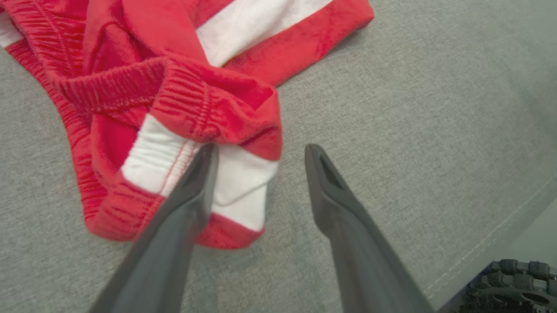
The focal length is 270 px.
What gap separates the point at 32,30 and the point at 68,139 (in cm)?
6.5

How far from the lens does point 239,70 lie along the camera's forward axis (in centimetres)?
15.5

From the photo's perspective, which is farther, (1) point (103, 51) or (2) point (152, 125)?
(1) point (103, 51)

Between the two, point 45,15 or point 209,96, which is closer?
point 209,96

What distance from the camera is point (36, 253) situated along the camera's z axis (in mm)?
113

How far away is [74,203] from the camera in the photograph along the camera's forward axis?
123mm

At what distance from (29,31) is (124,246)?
0.414 ft

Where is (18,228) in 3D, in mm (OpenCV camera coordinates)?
(-123, 35, 114)

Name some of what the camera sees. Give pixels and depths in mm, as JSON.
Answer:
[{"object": "garment", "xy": [160, 31], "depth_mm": 115}]

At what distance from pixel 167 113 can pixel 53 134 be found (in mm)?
93

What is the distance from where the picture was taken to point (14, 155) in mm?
124

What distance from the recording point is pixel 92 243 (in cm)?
12.0

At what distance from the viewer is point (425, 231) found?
164 mm

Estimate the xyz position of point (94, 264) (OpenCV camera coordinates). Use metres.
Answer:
(-0.085, 0.050, 0.118)

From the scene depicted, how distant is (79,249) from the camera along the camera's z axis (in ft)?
0.39

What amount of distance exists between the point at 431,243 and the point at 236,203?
0.396 ft

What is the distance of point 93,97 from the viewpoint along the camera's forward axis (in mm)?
109

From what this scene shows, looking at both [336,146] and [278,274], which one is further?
[336,146]
